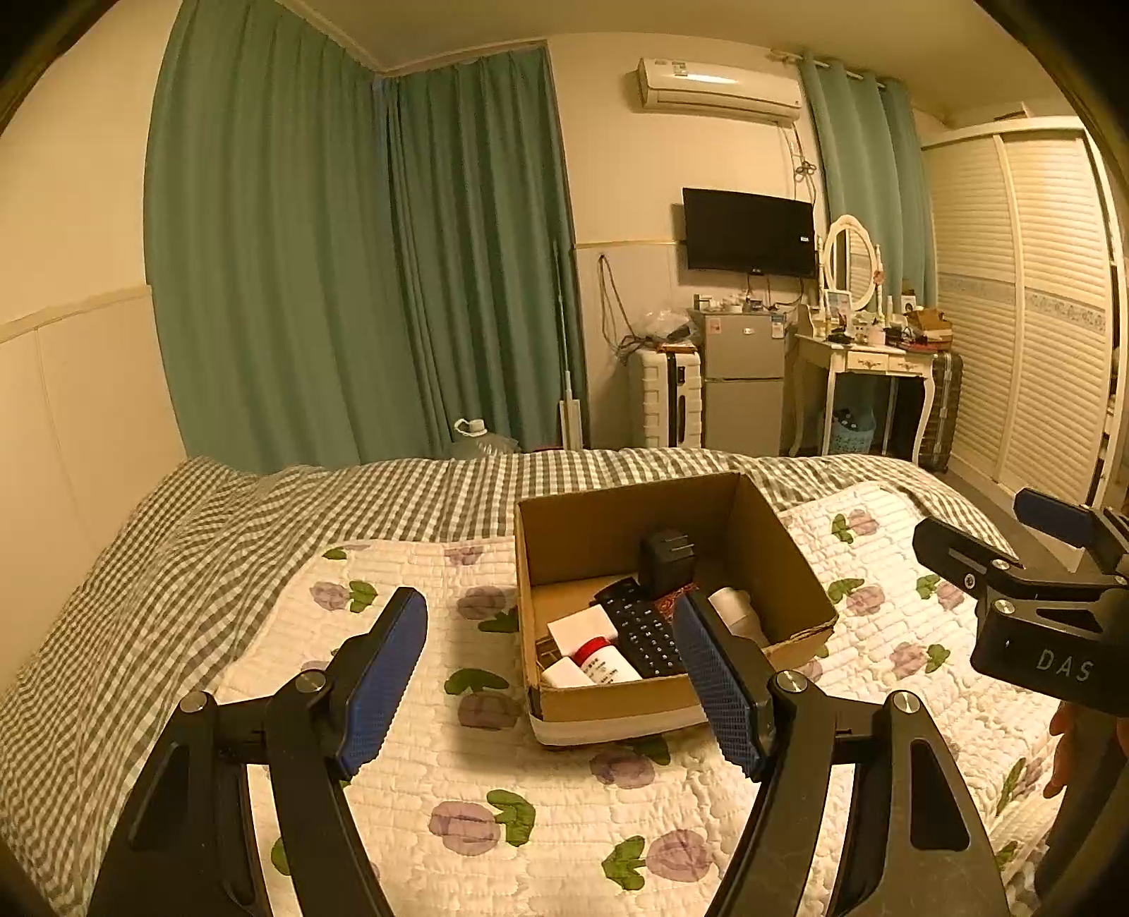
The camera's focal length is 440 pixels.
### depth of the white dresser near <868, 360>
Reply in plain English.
Depth: 153.0cm.

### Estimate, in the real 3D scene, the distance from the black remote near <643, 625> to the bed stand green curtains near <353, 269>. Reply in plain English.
Around 181.9cm, point to point.

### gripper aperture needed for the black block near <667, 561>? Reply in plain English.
Somewhere near 5.0cm.

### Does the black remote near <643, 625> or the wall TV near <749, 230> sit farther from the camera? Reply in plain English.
Probably the wall TV.

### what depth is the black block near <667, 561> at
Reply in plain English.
Approximately 35.1cm.

